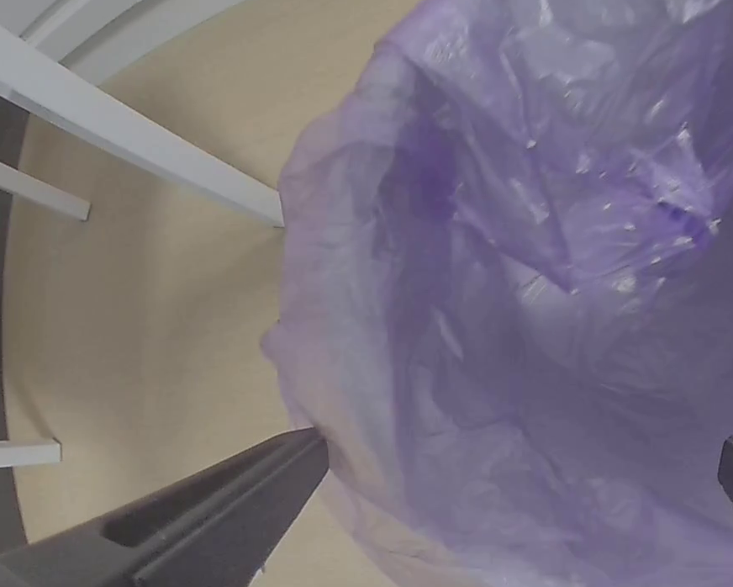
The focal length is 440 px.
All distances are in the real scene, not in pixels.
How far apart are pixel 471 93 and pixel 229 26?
0.55 meters

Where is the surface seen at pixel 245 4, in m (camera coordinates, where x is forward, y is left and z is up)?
(0.531, 0.189, 0.374)

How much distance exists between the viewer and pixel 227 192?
0.36 metres

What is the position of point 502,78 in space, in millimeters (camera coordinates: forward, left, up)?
(123, -40, 68)

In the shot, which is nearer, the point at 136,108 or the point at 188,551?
the point at 188,551

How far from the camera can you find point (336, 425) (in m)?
0.11

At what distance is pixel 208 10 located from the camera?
0.54m

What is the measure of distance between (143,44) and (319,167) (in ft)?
2.15

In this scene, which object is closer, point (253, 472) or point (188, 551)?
point (188, 551)

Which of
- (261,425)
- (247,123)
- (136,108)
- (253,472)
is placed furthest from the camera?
(136,108)

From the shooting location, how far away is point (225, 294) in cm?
46.1

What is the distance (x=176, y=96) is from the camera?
0.56 m

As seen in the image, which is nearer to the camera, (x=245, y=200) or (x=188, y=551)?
(x=188, y=551)

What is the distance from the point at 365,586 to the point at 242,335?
25.2 centimetres

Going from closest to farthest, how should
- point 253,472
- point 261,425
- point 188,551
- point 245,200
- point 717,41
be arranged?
point 188,551 < point 253,472 < point 717,41 < point 245,200 < point 261,425

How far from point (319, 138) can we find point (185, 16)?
1.934 feet

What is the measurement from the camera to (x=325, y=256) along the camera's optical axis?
4.84 inches

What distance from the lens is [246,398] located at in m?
0.43

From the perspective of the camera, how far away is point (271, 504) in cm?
8.9

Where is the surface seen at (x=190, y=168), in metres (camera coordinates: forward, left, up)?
(0.319, 0.132, 0.086)

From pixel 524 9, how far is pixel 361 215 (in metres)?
0.08

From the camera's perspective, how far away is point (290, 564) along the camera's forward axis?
39.3 cm

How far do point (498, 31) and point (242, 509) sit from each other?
139mm
